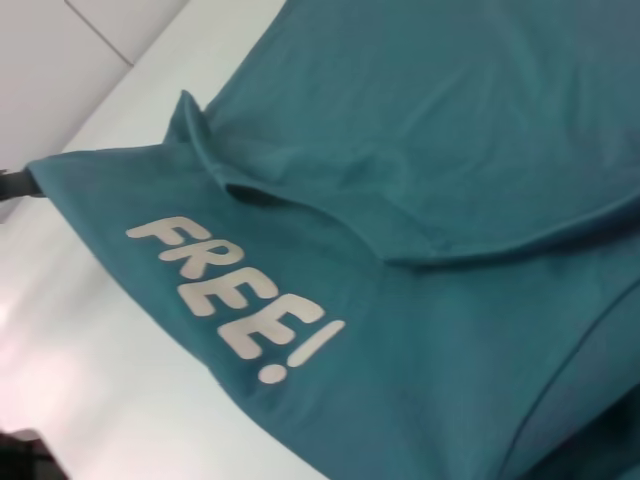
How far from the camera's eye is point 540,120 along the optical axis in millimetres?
339

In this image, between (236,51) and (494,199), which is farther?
(236,51)

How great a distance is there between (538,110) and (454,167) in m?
0.06

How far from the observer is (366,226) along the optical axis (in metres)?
0.36

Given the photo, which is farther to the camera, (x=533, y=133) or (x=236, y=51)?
(x=236, y=51)

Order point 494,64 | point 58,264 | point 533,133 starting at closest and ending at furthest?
point 533,133
point 494,64
point 58,264

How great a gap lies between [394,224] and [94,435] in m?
0.25

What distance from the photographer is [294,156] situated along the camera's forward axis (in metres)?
0.47

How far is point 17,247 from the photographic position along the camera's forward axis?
75.1cm

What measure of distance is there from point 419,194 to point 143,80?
607 mm

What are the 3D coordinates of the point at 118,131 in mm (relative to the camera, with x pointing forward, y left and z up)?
(783, 266, 142)

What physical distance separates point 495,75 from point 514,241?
0.14 m

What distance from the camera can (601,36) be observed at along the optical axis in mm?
348

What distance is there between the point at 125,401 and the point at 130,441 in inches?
1.54

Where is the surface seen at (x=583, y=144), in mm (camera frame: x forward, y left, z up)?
(312, -131, 50)

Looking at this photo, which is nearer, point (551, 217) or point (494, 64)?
point (551, 217)

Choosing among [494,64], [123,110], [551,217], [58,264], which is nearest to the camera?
[551,217]

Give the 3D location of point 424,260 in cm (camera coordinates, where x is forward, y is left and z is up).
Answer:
(31.9, -5.2, -1.0)

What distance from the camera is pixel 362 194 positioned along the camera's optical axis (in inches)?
15.47

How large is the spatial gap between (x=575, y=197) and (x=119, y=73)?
2.620 ft

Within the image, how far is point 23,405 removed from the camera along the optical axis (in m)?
0.49

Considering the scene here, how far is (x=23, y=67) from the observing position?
84.4 centimetres

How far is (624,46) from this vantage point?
0.33 meters
